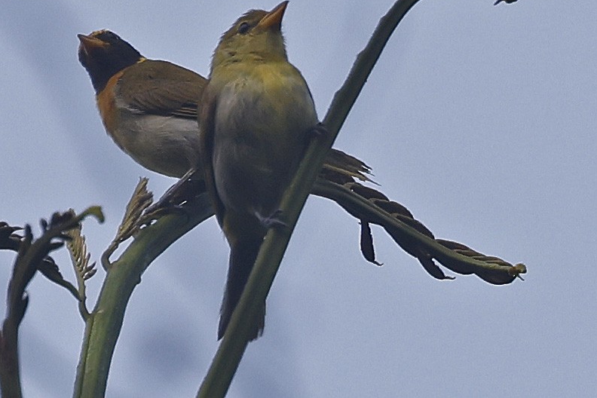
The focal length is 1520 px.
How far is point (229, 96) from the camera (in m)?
0.513
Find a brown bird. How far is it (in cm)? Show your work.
Position in the image: (163, 108)
Edges: (80, 62), (368, 179)
Size in the image = √((368 - 80)² + (179 - 62)²) = 311 px
Actual size ≈ 15.0 cm
Depth = focal length × actual size / size in the image = 1520 × 15.0 / 311 = 73.3 cm
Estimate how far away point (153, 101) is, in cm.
72.7
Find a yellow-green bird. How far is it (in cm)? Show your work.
Position in the image: (252, 140)
Edges: (221, 336), (262, 11)
Size in the image = √((262 - 221)² + (336 - 11)²) = 328 px
Actual size ≈ 10.8 cm
Depth = focal length × actual size / size in the image = 1520 × 10.8 / 328 = 50.0 cm
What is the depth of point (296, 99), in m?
0.494
